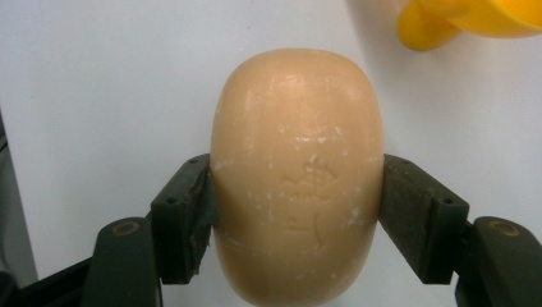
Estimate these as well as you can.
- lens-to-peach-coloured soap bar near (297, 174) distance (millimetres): 78
